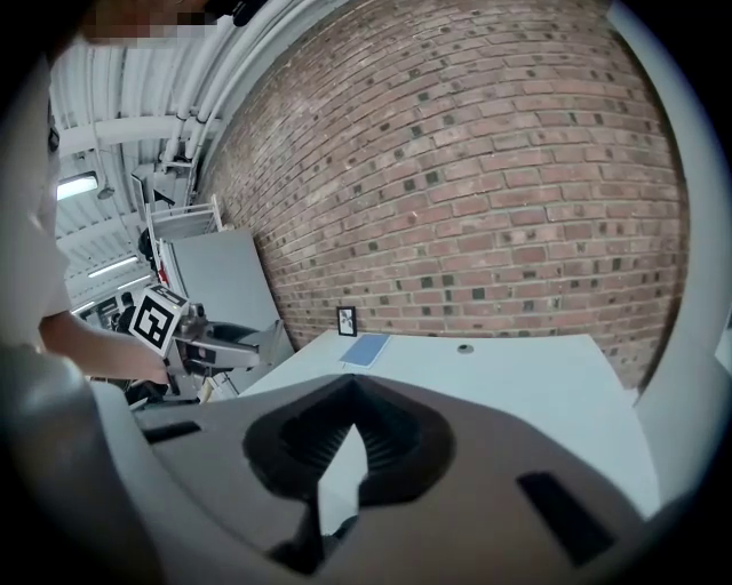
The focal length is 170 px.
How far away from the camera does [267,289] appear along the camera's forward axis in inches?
42.25

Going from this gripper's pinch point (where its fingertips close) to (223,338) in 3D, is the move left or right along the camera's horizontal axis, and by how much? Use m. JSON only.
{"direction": "left", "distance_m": 0.228}

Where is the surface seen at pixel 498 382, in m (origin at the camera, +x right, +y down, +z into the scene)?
(0.373, 0.244, 0.363)

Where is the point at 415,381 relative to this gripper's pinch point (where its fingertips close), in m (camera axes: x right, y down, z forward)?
(0.176, 0.217, 0.370)

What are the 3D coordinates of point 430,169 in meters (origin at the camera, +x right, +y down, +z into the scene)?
(0.230, -0.396, 0.470)

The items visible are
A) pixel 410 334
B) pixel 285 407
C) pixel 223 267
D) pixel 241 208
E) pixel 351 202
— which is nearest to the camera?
pixel 285 407

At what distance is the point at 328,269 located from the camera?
84.1 cm

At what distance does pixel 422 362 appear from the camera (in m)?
0.55

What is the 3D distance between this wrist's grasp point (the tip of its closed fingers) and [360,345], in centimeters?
65.7

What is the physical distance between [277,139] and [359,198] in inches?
25.27

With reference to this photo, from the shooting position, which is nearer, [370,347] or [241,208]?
[370,347]

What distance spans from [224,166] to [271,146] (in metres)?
0.73

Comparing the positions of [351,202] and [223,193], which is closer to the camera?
[351,202]

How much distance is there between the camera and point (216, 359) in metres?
0.18

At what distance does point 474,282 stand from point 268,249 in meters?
1.15

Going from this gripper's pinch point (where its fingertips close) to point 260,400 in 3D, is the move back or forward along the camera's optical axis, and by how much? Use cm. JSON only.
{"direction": "back", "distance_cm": 3.8}

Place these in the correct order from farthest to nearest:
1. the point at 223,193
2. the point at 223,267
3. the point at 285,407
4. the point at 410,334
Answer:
1. the point at 223,193
2. the point at 223,267
3. the point at 410,334
4. the point at 285,407

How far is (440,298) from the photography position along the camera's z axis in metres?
0.61

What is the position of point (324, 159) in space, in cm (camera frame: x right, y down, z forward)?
(-15.2, -57.2, 63.3)

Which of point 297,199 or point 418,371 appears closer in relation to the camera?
point 418,371

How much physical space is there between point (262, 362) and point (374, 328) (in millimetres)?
660

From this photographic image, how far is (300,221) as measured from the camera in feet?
2.70

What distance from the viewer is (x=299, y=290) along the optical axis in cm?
102.5

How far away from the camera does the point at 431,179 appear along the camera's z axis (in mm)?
481

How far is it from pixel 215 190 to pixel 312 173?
135.4 centimetres

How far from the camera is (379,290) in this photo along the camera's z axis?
2.421ft

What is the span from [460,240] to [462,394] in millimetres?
461
